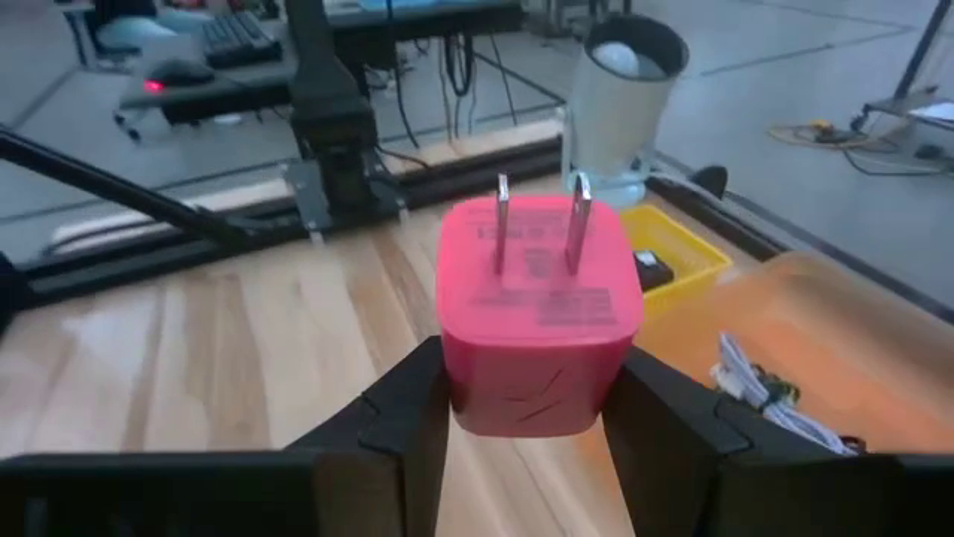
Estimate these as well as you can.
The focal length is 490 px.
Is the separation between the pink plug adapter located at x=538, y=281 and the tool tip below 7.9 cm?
yes

